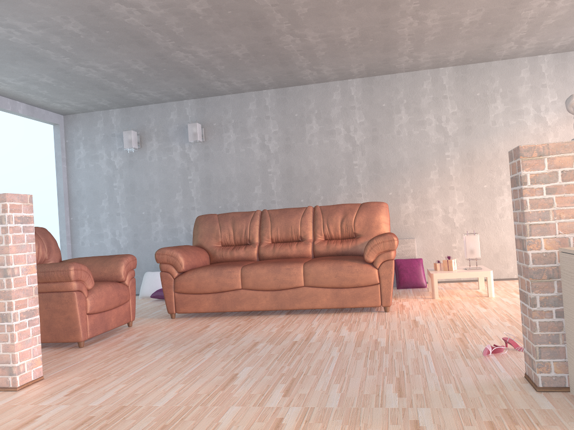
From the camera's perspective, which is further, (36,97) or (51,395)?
(36,97)

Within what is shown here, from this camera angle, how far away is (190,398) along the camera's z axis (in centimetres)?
233

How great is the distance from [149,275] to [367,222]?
9.58 feet

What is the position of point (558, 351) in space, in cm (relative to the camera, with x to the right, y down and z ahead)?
(115, 58, 210)

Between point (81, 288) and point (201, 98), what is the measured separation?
3416 millimetres

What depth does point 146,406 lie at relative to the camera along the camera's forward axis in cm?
226

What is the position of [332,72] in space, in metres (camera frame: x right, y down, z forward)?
(0.51, -1.61, 5.61)

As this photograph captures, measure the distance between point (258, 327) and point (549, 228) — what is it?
2.35 metres

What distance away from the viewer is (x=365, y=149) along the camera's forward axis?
5.89 metres

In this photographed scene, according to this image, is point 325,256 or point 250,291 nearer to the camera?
point 250,291

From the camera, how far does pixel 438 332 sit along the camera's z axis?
3316 millimetres

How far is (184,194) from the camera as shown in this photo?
636cm

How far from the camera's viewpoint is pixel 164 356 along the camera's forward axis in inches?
125

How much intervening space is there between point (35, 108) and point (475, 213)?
5.46 metres

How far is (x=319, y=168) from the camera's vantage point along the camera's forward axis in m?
6.00

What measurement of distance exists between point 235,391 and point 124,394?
1.85 feet

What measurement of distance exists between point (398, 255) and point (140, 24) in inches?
140

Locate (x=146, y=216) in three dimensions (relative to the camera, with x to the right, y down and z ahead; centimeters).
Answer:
(-183, 2, 646)

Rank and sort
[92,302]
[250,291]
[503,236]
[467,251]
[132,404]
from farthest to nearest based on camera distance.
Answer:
1. [503,236]
2. [467,251]
3. [250,291]
4. [92,302]
5. [132,404]

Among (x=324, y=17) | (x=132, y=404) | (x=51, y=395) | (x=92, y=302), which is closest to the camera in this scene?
(x=132, y=404)

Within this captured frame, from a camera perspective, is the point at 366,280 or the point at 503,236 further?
the point at 503,236

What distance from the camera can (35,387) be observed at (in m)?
2.69

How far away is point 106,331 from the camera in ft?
12.7
